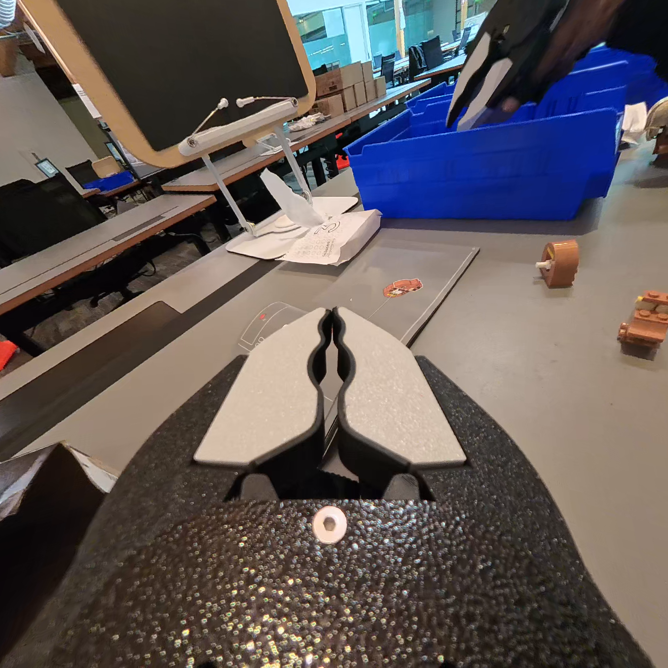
(1) how far is it pixel (x=219, y=122) to pixel (x=369, y=93)
A) 143.0 cm
B) 75.3 cm
C) 515.7 cm
D) 271.6 cm
Solution: D
(2) depth of pixel (x=27, y=30) relative to pixel (x=440, y=360), how much more
A) 204.9 cm
B) 433.9 cm
C) 96.8 cm
Solution: B
(3) depth of pixel (x=219, y=122)
A) 28.5 cm
B) 42.3 cm
Solution: B
(4) Are the camera and pixel (x=77, y=425) separated by more than 60 cm?
A) Yes
B) No
Solution: B
